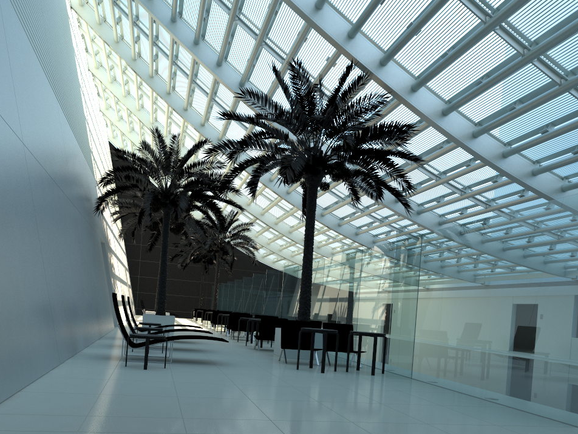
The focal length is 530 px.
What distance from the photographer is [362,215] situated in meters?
22.6

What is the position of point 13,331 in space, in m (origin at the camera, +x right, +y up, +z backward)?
(-2.95, -1.21, -5.53)

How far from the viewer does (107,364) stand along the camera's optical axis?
8115 millimetres

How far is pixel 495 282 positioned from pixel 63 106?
11.8 meters

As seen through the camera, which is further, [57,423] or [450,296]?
[450,296]

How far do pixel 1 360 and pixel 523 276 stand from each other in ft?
20.3

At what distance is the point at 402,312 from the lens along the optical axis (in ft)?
31.0

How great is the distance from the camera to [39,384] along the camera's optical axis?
5798 millimetres

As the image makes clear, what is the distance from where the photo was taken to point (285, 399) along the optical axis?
5986 mm

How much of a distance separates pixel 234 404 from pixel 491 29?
8600mm

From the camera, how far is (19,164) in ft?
24.5

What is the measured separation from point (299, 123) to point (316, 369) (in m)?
5.37

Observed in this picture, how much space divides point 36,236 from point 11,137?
1.36m

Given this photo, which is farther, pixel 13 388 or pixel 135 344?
pixel 135 344

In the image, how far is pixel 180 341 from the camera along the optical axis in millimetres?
14372

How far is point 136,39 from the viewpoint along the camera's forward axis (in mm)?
22877

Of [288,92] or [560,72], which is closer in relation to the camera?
[560,72]

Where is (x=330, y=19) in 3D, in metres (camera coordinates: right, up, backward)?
(0.95, 4.41, -13.11)

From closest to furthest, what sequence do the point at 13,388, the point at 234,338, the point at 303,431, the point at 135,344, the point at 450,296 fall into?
the point at 303,431, the point at 13,388, the point at 450,296, the point at 135,344, the point at 234,338

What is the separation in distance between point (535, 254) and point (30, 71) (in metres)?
8.89

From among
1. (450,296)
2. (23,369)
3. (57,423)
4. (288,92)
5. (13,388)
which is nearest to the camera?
(57,423)

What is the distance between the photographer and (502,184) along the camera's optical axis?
49.5ft

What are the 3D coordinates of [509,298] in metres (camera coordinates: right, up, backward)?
(2.98, -1.09, -7.08)
